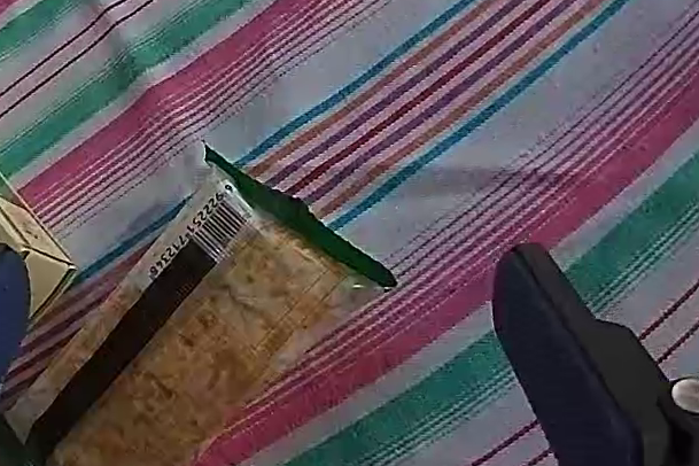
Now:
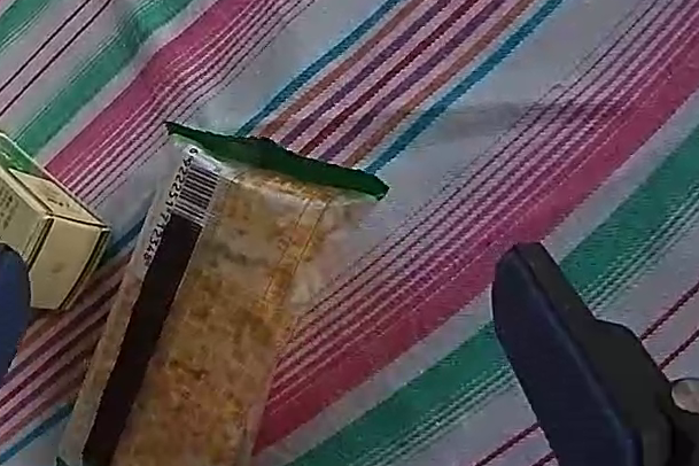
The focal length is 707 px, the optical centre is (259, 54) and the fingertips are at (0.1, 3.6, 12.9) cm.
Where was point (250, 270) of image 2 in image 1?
[249, 318]
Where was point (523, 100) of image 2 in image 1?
[493, 166]
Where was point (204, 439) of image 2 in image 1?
[155, 452]
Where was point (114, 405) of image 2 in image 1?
[74, 397]
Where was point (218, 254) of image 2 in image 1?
[222, 292]
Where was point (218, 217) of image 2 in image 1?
[234, 259]
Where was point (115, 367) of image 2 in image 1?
[88, 361]
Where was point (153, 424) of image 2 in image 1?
[109, 424]
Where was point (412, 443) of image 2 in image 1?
out of view
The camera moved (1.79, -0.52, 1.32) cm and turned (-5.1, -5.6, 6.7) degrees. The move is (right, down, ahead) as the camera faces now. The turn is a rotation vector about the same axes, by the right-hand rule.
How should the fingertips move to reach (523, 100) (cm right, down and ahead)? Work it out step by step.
Same point in image 1: (493, 166)
Lens distortion: small
With the camera's turn undone = (493, 166) rotated by (5.1, 5.6, -6.7) degrees = (578, 72)
Disparity in x = 578 - 523 = 55 px
Pixels from centre = 578 - 259 = 319 px
Depth = (focal length * move right - pixels from centre * move ahead) / disparity = (707 * 1.79 - 319 * 1.32) / 55 = (1265.53 - 421.08) / 55 = 844.45 / 55 = 15.4 cm
Right of the camera ≈ 6.1 cm
Down from the camera ≈ 1.0 cm
Offset = (right, down, depth) - fingertips = (6.1, 1.0, 15.4) - (0.1, 3.6, 12.9) = (6.0, -2.6, 2.5) cm
Between the fingers? no
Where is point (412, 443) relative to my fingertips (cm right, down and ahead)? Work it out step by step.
Same point in image 1: out of view, so can't triangulate
Depth ≈ 13.8 cm
Right of the camera ≈ 3.4 cm
Down from the camera ≈ 8.7 cm
Offset = (right, down, depth) - fingertips = (3.4, 8.7, 13.8) - (0.1, 3.6, 12.9) = (3.3, 5.1, 0.9) cm
Between the fingers? no
